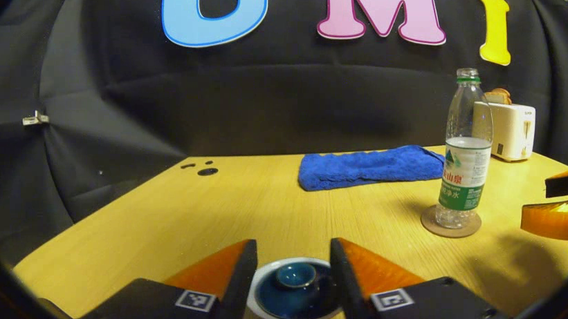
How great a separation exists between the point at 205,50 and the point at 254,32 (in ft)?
0.460

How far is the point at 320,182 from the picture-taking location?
440mm

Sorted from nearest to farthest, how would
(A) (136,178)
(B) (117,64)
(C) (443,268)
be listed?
(C) (443,268)
(B) (117,64)
(A) (136,178)

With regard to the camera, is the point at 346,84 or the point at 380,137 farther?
the point at 380,137

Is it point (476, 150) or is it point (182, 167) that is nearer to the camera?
point (476, 150)

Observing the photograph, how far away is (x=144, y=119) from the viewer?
613 millimetres

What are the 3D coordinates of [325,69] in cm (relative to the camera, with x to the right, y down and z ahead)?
(10.1, -24.9, 50.1)

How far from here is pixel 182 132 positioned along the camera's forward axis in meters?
0.637

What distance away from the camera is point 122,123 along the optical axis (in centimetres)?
59.3

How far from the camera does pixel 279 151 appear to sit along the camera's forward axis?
651mm

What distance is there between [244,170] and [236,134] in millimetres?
126

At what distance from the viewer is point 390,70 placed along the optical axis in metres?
0.478

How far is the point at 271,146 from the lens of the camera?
644 mm

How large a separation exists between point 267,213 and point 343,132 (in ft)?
1.152

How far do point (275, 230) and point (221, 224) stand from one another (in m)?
0.089

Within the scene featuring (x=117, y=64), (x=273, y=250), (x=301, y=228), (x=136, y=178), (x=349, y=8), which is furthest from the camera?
(x=136, y=178)

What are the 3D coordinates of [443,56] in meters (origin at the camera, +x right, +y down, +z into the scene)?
(0.432, -0.305, 0.427)

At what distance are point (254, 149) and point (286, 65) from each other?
287mm

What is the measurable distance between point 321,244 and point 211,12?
2.030 ft

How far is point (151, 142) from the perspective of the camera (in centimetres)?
65.8

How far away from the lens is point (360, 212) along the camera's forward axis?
329mm

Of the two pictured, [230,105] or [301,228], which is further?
[230,105]

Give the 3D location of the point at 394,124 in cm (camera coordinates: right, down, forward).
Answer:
(30.2, -10.5, 55.6)
